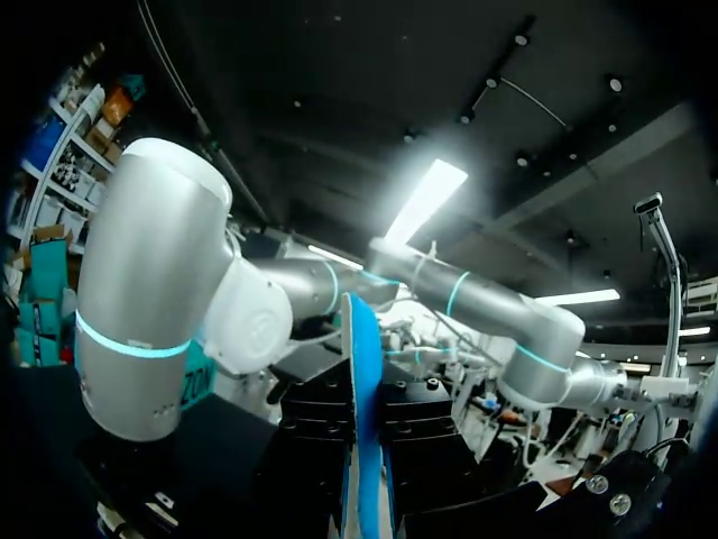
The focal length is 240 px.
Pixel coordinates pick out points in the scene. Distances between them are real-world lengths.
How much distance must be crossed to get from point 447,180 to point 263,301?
171.5 centimetres

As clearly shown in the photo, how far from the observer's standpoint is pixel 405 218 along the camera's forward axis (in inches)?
90.65

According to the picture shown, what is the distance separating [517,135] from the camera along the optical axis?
138.9cm

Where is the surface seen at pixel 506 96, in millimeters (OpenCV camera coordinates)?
(1022, -1306, 1112)

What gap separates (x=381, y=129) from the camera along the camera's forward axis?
1.97 meters

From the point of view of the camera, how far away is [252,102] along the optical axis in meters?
1.95

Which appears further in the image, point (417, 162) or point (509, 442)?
point (417, 162)

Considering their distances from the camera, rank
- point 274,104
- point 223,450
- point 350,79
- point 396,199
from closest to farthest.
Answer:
point 223,450 → point 350,79 → point 274,104 → point 396,199

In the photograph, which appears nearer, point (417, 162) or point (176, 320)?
point (176, 320)

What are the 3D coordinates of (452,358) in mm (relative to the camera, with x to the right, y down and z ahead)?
(532, 504, 1322)

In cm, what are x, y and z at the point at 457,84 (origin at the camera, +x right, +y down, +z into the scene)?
(67.6, -141.2, 122.8)

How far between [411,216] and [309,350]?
1.62 m

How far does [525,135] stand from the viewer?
1344 millimetres

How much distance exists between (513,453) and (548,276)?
9.659 ft

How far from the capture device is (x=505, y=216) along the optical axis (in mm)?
2134

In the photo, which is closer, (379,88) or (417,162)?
(379,88)

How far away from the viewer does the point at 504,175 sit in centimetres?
187.7

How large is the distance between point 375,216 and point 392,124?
5.886ft

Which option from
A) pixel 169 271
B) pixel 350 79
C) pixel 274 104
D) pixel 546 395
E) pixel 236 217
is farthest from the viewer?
pixel 236 217

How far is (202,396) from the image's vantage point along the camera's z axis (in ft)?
1.79

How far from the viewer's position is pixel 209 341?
0.449ft

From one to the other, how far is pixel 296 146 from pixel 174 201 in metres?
3.06

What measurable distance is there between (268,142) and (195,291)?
332.0 cm
